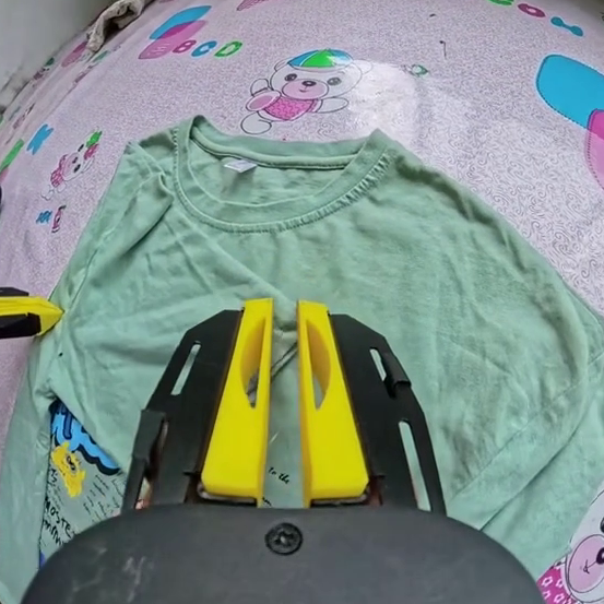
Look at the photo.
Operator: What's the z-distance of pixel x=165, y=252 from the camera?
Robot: ~16 inches
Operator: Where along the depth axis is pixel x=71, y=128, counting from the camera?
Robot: ~27 inches
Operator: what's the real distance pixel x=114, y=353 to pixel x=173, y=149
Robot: ~14 inches
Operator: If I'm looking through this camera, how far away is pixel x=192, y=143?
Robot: ~18 inches
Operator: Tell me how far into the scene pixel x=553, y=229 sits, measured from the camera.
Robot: ~11 inches
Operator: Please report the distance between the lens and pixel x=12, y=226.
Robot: ~24 inches
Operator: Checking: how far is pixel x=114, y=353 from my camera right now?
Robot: ~15 inches
